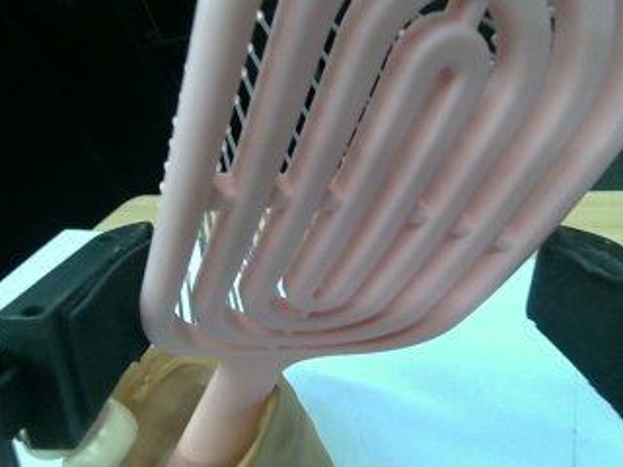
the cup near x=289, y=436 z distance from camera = 14 cm.
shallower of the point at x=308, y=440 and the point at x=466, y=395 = The point at x=308, y=440.
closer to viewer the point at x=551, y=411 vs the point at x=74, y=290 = The point at x=74, y=290.
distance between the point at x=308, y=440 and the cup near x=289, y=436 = 2 cm.
